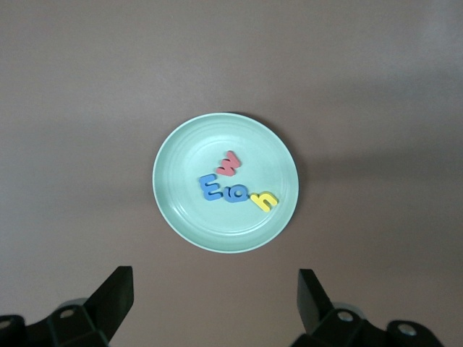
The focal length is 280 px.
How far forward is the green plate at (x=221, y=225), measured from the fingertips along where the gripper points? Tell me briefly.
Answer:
Approximately 25.2 cm.
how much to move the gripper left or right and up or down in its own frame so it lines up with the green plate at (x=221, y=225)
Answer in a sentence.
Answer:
Go 0.9 cm left and 3.3 cm down.
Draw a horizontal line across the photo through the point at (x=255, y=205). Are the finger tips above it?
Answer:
No.
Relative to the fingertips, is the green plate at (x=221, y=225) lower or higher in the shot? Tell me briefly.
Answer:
In the shot, the green plate at (x=221, y=225) appears higher than the fingertips.
